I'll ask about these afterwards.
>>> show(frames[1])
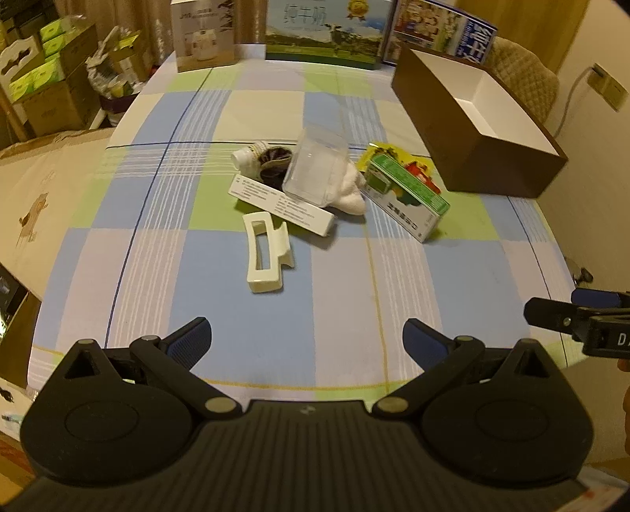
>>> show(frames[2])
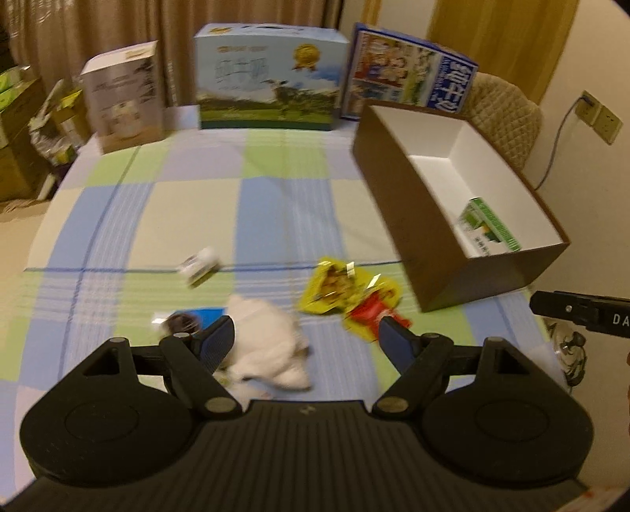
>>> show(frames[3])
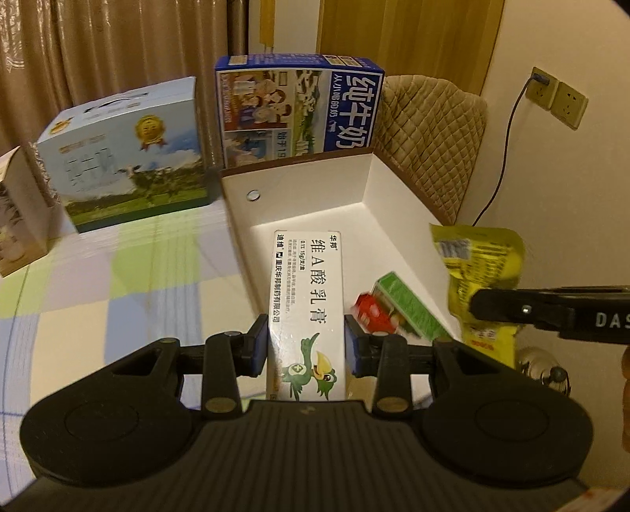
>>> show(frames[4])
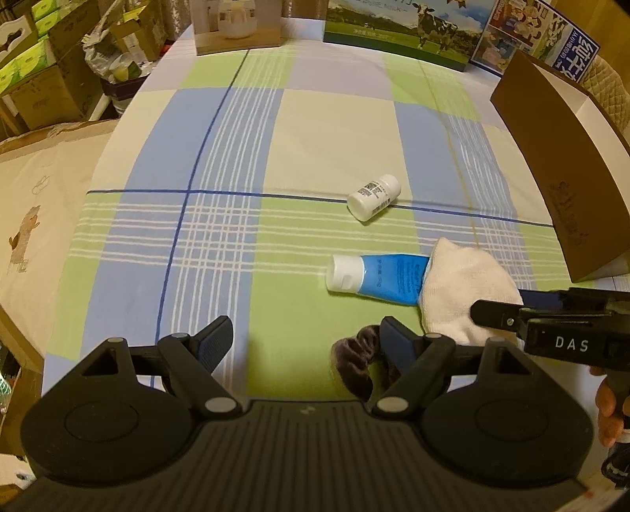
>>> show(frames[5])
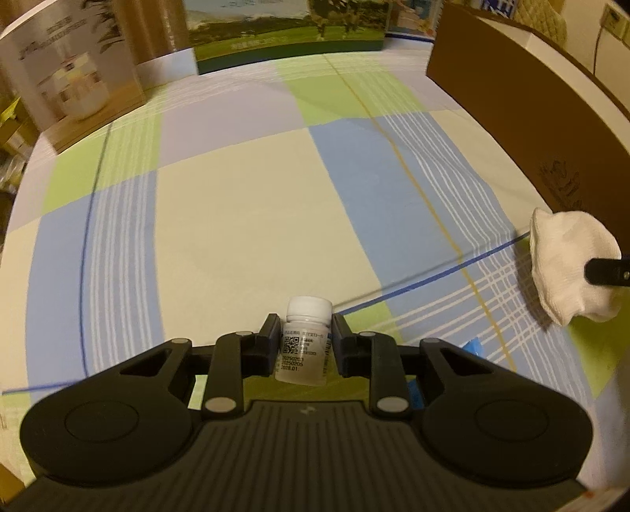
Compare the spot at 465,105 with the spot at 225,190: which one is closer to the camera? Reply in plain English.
Of the spot at 465,105 and the spot at 225,190, the one in front from the camera's view is the spot at 225,190.
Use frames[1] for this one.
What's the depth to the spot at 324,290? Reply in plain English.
The spot at 324,290 has a depth from the camera of 31.2 centimeters.
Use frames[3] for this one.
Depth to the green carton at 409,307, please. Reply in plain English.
The distance between the lens and the green carton at 409,307 is 31.9 centimeters.
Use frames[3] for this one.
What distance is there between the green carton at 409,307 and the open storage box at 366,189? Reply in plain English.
The Euclidean distance from the green carton at 409,307 to the open storage box at 366,189 measures 24.5 centimeters.
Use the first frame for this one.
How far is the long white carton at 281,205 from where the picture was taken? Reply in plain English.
The long white carton at 281,205 appears at a camera distance of 32.0 centimeters.
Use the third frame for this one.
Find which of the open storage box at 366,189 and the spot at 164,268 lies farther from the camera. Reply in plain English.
Of the open storage box at 366,189 and the spot at 164,268, the more distant from the viewpoint is the open storage box at 366,189.
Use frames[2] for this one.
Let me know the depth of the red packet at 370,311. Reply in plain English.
From the look of it, the red packet at 370,311 is 31.4 centimeters from the camera.
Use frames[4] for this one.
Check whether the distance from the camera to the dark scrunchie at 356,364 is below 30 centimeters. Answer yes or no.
Yes.
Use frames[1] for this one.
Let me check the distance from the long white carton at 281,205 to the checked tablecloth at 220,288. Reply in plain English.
In the real scene, the long white carton at 281,205 and the checked tablecloth at 220,288 are separated by 11.2 centimeters, point to point.
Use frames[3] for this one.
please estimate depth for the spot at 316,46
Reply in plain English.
Looking through the camera, the spot at 316,46 is about 46.5 centimeters away.
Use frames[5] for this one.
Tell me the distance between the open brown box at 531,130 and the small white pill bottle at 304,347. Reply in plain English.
The estimated distance from the small white pill bottle at 304,347 to the open brown box at 531,130 is 29.9 centimeters.
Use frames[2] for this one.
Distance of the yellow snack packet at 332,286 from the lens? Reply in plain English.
The depth at the yellow snack packet at 332,286 is 34.0 centimeters.
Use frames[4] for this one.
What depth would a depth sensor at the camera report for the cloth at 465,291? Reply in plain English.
Along the camera's viewing axis, the cloth at 465,291 is 19.6 centimeters out.
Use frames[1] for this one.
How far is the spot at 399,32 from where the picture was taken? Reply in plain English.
In camera coordinates, the spot at 399,32 has a depth of 57.1 centimeters.
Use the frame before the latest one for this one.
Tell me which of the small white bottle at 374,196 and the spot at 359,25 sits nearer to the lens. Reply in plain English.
Of the spot at 359,25 and the small white bottle at 374,196, the one nearer the lens is the small white bottle at 374,196.
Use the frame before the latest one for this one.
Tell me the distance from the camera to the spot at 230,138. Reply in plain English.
From the look of it, the spot at 230,138 is 29.2 centimeters from the camera.
